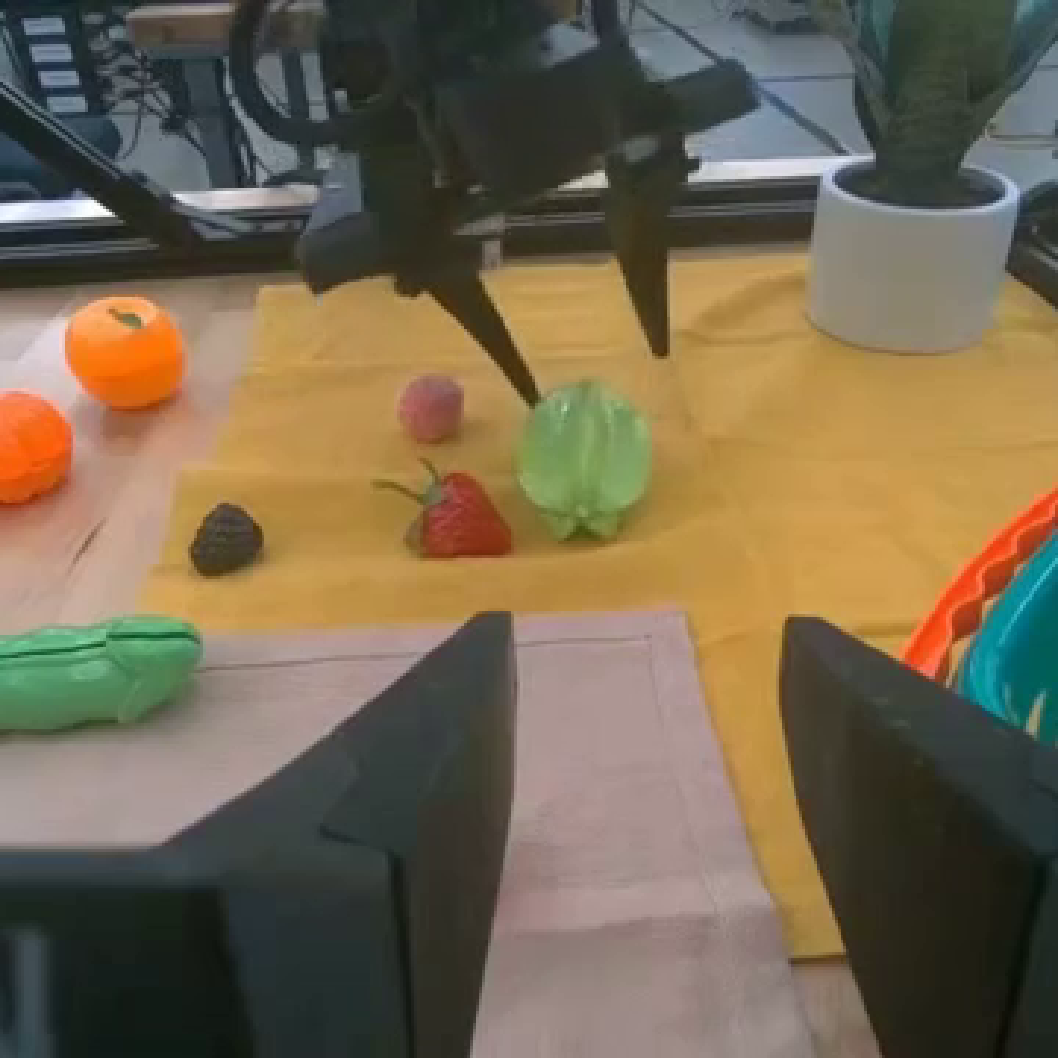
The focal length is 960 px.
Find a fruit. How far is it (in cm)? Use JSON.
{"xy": [583, 462], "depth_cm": 36.9}
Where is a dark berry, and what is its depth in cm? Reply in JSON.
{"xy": [224, 539], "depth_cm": 35.5}
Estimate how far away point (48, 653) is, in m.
0.28
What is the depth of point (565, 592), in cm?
34.4
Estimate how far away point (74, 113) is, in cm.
173.3
